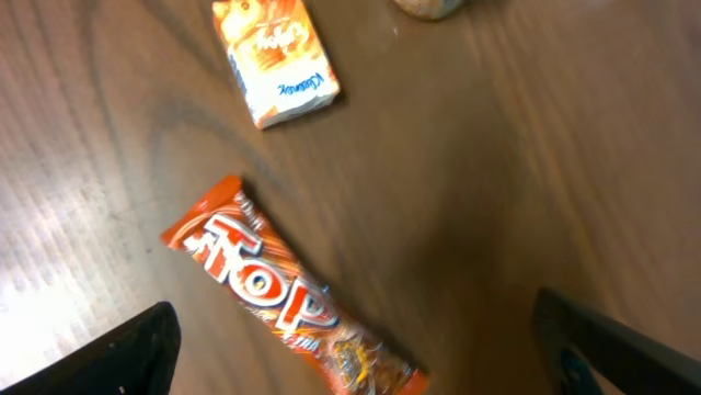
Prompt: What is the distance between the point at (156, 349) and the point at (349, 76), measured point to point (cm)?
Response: Roughly 20.8 centimeters.

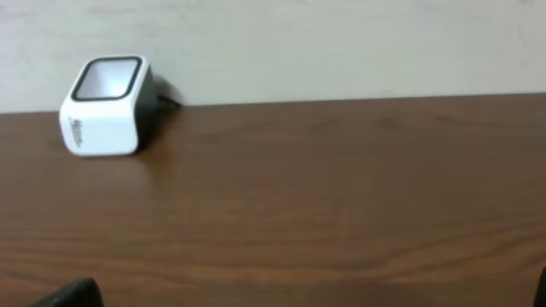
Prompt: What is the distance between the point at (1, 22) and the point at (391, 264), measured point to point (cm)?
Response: Roughly 59.8 centimeters.

